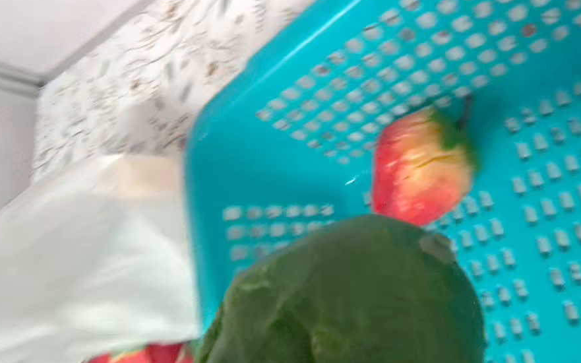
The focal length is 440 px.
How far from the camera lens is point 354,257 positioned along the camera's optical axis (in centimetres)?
8.4

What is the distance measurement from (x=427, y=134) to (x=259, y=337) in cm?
16.0

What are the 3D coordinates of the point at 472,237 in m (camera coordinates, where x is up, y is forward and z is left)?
(-0.028, 0.239, -0.101)

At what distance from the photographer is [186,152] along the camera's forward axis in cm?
25.4

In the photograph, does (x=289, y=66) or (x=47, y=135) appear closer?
(x=289, y=66)

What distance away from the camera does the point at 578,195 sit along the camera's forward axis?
0.206 metres

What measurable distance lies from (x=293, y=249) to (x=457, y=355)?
0.036m

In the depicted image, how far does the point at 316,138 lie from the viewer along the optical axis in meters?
0.264

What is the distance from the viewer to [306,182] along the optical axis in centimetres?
28.3

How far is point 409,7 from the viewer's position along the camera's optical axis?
187 mm

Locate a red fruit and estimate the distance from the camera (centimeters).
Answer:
(419, 173), 21.6 centimeters

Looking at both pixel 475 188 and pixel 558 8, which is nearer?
pixel 558 8

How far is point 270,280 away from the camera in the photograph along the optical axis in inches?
3.44

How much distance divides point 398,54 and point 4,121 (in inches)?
30.01

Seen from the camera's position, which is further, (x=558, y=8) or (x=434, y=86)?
(x=434, y=86)

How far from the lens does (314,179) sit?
285 millimetres

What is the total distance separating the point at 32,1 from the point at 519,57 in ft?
1.984

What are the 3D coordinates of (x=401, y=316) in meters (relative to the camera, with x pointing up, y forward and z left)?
(-0.022, 0.079, -0.020)

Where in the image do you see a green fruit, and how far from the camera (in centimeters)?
[333, 351], 7.6 centimeters
